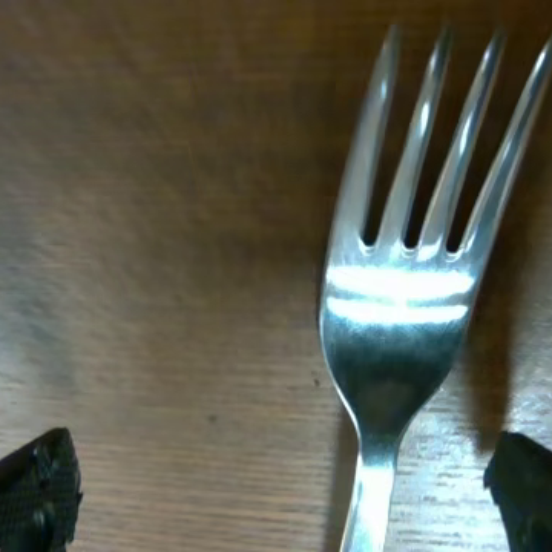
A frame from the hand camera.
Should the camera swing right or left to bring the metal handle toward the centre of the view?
Right.
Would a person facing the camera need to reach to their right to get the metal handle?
No.
